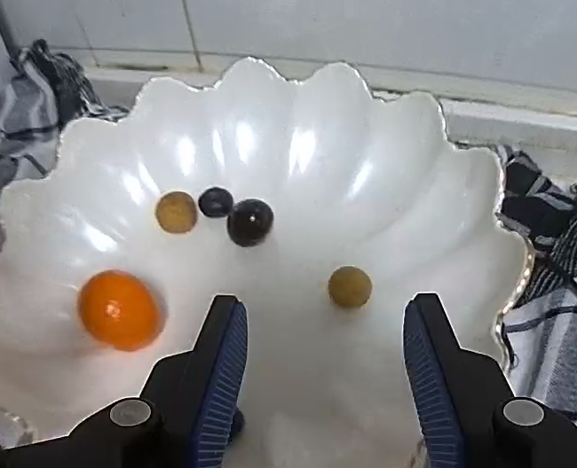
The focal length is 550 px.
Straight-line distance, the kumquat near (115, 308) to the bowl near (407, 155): one hundred eighty-seven millimetres.
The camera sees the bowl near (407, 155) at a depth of three hundred seventeen millimetres.
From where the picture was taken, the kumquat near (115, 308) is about two hundred sixty-nine millimetres away.
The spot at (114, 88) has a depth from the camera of four hundred twenty-one millimetres.
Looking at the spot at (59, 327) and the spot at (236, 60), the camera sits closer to the spot at (59, 327).
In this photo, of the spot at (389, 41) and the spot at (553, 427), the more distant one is the spot at (389, 41).
